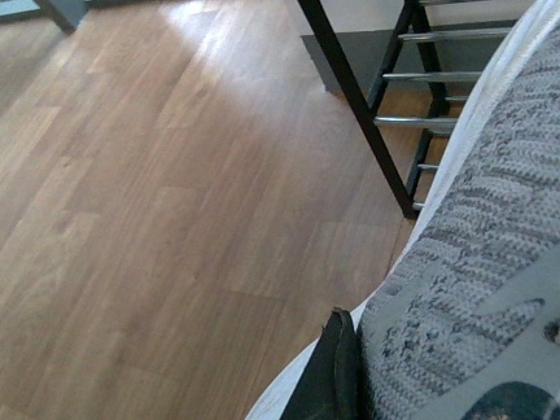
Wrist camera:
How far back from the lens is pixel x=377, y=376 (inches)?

3.0 inches

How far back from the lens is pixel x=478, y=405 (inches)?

2.5 inches

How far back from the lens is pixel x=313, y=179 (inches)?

31.7 inches

